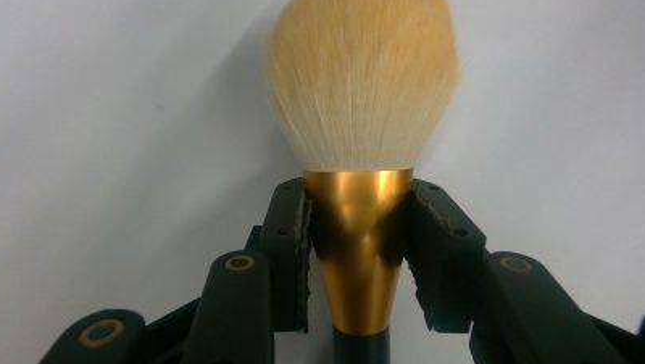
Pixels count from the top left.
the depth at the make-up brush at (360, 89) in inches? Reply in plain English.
I'd estimate 2.8 inches.
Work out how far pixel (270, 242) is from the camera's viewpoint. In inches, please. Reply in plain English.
The camera is 2.8 inches from pixel (270, 242).
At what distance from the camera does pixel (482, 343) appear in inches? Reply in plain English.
It's about 2.7 inches away.
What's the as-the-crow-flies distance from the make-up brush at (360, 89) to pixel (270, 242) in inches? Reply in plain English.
I get 1.4 inches.
